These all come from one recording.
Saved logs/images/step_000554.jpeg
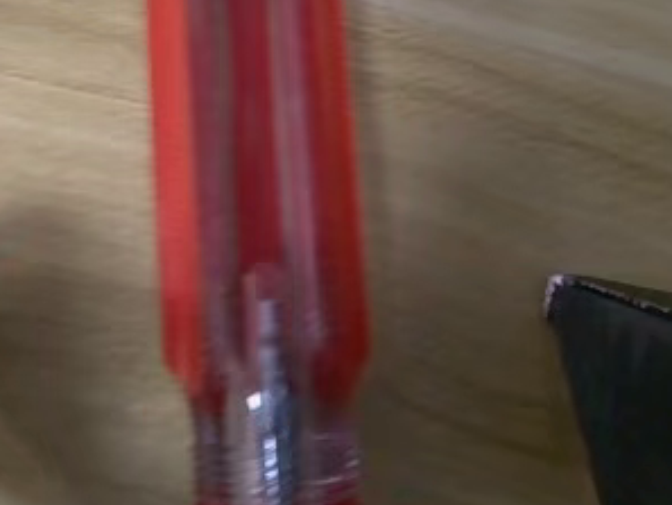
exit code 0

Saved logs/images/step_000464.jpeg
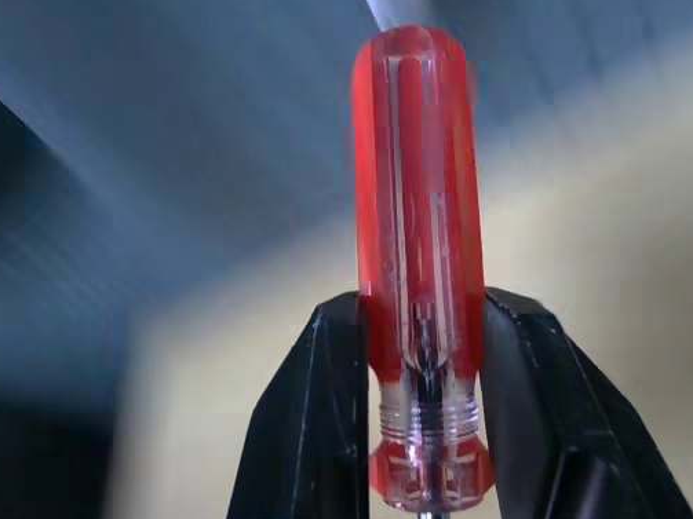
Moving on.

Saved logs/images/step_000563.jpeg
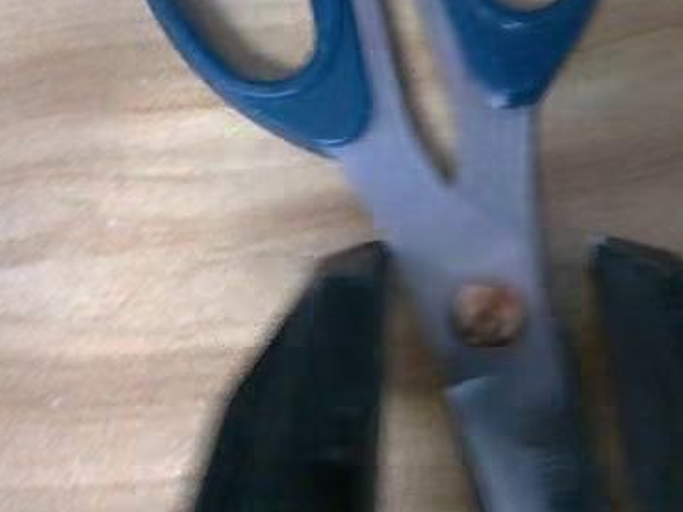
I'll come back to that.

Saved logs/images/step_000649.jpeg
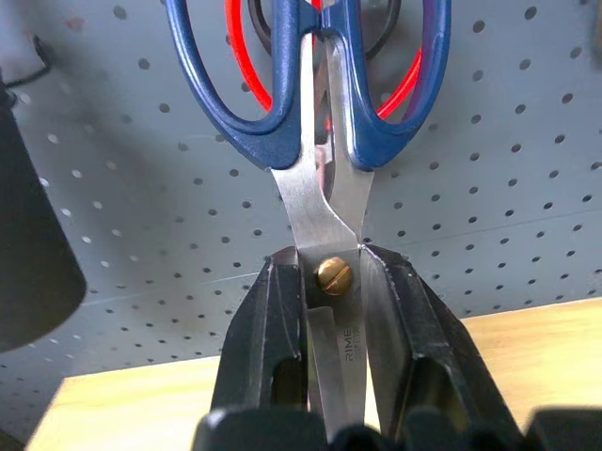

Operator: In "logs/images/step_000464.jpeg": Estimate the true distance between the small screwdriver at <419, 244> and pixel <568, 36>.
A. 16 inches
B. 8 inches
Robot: B. 8 inches
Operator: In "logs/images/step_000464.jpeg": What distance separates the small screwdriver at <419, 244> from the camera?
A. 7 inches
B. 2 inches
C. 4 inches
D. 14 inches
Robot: C. 4 inches
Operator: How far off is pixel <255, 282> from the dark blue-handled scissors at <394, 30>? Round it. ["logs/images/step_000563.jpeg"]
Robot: 2 inches.
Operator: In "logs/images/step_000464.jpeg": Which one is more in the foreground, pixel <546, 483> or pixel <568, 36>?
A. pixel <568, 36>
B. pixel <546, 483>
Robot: B. pixel <546, 483>
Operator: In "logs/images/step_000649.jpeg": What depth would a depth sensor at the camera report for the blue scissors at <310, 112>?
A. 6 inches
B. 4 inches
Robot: B. 4 inches
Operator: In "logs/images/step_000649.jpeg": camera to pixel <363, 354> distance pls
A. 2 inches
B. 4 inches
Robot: B. 4 inches
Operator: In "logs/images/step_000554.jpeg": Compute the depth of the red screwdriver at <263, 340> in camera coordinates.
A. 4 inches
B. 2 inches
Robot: A. 4 inches
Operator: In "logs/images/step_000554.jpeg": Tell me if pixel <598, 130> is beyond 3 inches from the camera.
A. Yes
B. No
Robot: A. Yes
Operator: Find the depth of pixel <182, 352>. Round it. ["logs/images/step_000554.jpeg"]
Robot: 4 inches.
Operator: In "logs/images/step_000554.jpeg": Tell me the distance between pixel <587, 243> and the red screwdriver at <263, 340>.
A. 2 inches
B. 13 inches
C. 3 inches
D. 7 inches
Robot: A. 2 inches
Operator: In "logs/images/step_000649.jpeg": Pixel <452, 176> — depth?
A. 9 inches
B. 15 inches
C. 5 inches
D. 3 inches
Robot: A. 9 inches
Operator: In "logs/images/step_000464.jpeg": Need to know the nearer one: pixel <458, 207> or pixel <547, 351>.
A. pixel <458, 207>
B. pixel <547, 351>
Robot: B. pixel <547, 351>
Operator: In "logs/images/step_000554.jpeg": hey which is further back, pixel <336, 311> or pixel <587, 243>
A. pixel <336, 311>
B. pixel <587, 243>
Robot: B. pixel <587, 243>
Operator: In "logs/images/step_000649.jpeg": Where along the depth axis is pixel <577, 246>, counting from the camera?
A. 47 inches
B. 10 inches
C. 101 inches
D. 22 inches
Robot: B. 10 inches
